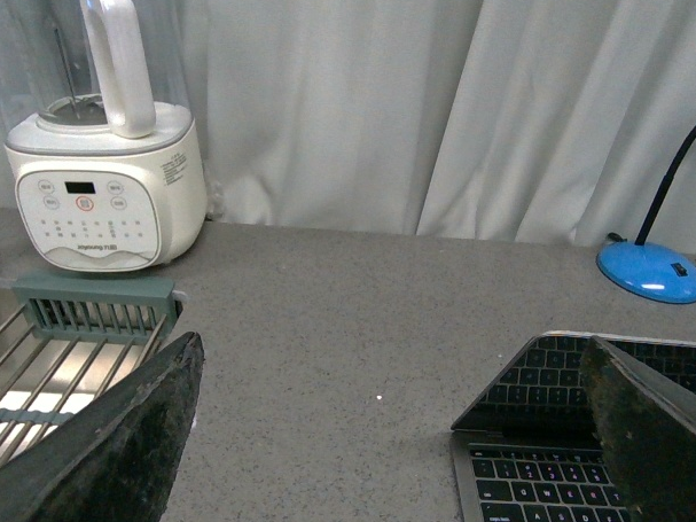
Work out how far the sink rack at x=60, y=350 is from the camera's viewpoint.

0.572 meters

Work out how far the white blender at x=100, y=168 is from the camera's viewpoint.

0.489 meters

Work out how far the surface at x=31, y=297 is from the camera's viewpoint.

0.564 meters

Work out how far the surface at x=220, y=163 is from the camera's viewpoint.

0.694 meters

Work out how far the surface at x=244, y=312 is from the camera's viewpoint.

0.537 meters

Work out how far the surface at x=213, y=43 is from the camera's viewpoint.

0.594 meters

